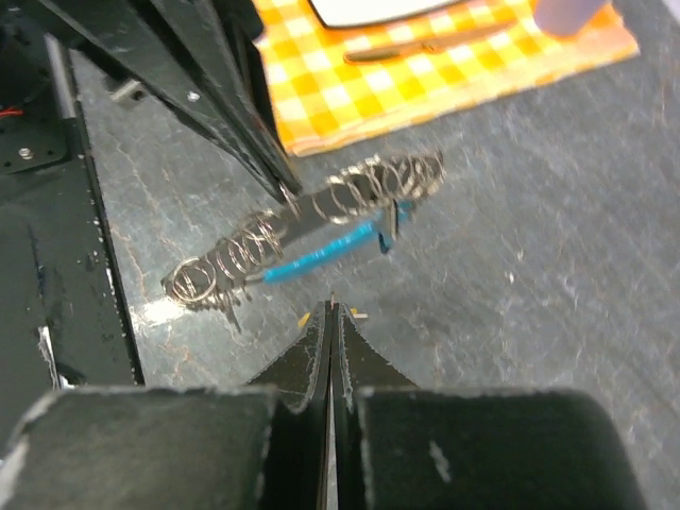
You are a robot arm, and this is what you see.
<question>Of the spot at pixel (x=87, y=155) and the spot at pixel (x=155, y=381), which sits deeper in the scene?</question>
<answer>The spot at pixel (x=87, y=155)</answer>
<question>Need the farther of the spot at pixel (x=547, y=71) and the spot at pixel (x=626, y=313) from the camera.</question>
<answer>The spot at pixel (x=547, y=71)</answer>
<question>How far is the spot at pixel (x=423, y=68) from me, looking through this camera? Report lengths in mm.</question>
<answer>Roughly 461 millimetres</answer>
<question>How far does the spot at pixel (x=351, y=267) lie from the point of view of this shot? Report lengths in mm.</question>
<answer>Roughly 397 millimetres</answer>
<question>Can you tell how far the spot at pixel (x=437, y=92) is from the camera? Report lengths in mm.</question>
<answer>Roughly 452 millimetres</answer>
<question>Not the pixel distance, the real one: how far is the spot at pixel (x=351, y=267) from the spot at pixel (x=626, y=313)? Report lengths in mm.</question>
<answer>Roughly 270 millimetres</answer>
